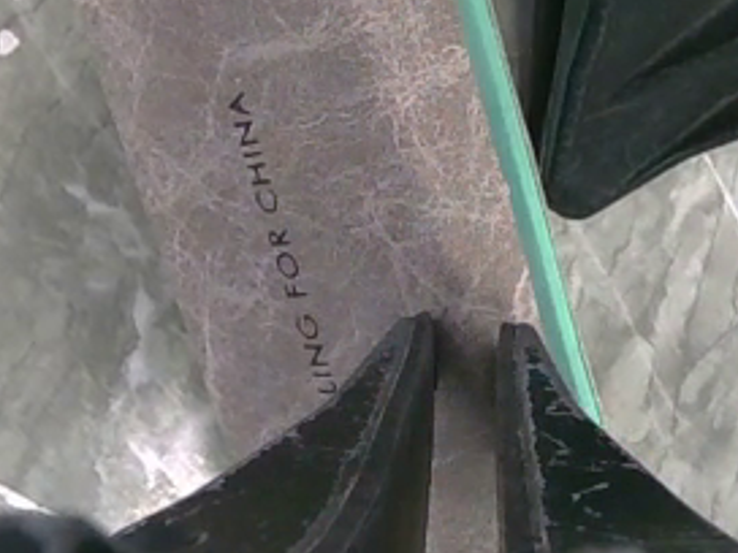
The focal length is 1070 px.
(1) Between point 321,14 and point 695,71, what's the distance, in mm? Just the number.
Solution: 81
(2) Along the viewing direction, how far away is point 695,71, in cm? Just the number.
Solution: 19.0
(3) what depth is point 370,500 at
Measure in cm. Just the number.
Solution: 8.8
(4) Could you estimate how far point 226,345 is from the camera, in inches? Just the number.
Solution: 7.2
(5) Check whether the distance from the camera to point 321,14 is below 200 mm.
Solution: yes
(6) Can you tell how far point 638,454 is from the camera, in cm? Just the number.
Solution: 25.7
